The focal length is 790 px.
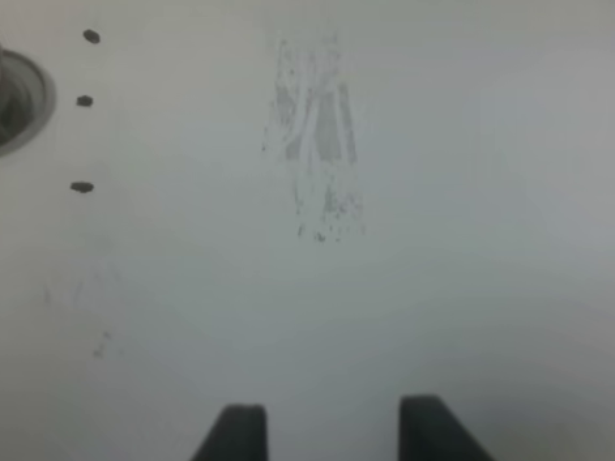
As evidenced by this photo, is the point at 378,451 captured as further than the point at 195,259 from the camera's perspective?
No

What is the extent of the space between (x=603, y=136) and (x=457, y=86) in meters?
0.093

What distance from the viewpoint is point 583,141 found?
486 millimetres

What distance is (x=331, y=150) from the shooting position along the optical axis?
472 millimetres

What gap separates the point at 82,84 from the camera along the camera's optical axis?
49.6 cm

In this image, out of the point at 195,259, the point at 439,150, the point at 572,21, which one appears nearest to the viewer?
the point at 195,259

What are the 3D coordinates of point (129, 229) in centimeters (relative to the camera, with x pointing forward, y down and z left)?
(43.4, -0.1, 9.7)

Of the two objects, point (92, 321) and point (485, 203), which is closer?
point (92, 321)

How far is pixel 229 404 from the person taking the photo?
15.50 inches

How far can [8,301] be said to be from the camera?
0.407 m

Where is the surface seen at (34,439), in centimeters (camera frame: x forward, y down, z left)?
(36.3, 9.5, 12.4)

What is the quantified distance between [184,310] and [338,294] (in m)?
0.080

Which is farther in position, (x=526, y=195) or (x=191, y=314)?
(x=526, y=195)

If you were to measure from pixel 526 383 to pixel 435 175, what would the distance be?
0.135 metres

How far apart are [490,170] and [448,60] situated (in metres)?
0.094

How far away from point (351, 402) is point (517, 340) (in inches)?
3.65

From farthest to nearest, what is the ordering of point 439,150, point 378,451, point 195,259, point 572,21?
point 572,21 → point 439,150 → point 195,259 → point 378,451

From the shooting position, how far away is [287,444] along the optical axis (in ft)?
1.203

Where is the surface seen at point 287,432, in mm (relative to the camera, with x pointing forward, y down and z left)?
(370, 94, 9)

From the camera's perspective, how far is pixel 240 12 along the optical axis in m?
0.541

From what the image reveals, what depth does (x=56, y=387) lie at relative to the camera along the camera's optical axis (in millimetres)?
379

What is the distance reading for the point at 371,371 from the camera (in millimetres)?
390

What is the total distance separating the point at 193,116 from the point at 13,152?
0.106m
